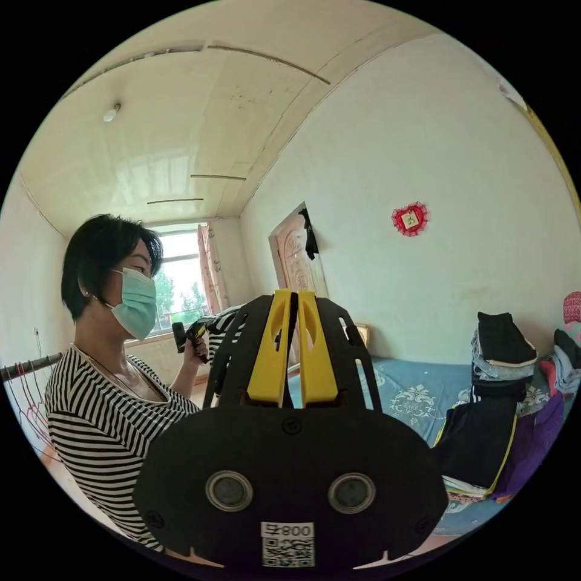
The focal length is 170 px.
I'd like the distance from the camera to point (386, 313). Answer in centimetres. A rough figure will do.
144 cm
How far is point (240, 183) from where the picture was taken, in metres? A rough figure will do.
2.62 m
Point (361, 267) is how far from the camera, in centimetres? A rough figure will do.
159 cm
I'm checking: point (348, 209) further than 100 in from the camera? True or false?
False
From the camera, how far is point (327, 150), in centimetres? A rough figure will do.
152 cm
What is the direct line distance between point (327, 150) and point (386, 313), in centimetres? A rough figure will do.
189 cm
